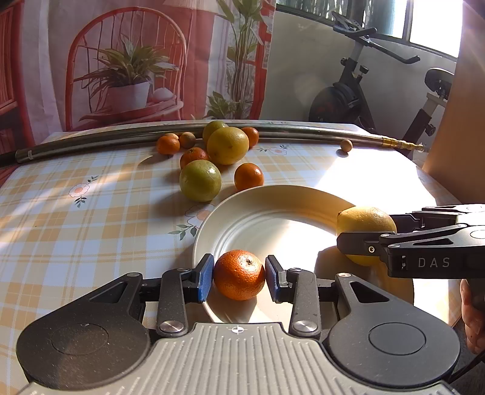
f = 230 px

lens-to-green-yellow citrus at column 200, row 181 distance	231 millimetres
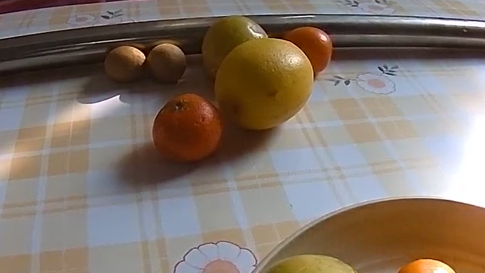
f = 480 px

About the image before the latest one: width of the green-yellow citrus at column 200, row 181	46 millimetres
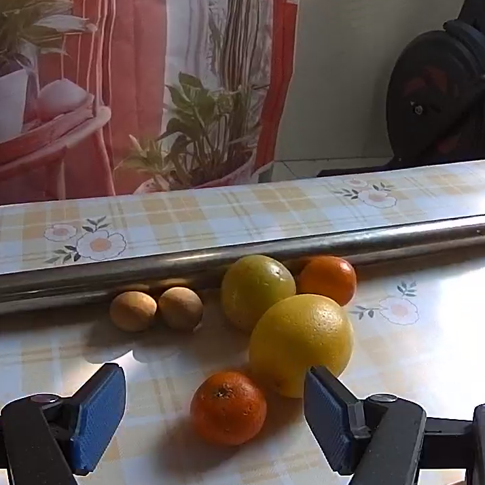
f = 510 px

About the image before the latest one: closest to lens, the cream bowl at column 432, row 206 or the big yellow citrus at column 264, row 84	the cream bowl
